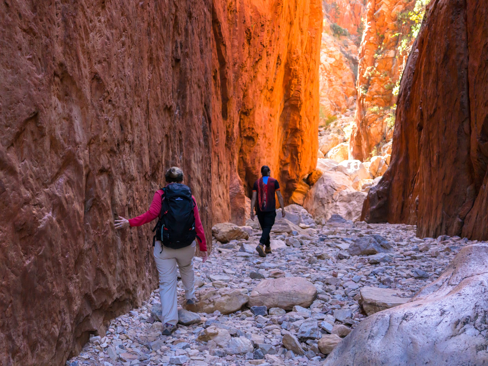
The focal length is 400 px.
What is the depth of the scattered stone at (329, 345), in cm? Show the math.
Edge pixels: (336, 334), (320, 351)
Physical size ≈ 21.6 cm
Size in pixels = √((336 − 320)² + (351 − 334)²) = 23 px
Depth = focal length × physical size / size in pixels = 400 × 21.6 / 23 = 375.7 cm
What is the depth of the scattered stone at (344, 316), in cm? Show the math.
Edge pixels: (333, 315), (352, 315)
Physical size ≈ 21.3 cm
Size in pixels = 352 − 333 = 19 px
Depth = focal length × physical size / size in pixels = 400 × 21.3 / 19 = 448.4 cm
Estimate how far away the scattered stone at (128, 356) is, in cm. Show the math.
Edge pixels: (119, 358), (137, 356)
Physical size ≈ 15.9 cm
Size in pixels = √((137 − 119)² + (358 − 356)²) = 18 px
Depth = focal length × physical size / size in pixels = 400 × 15.9 / 18 = 353.3 cm
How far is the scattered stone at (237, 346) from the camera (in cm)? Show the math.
Edge pixels: (224, 349), (253, 346)
Physical size ≈ 27.4 cm
Size in pixels = √((253 − 224)² + (349 − 346)²) = 29 px
Depth = focal length × physical size / size in pixels = 400 × 27.4 / 29 = 377.9 cm
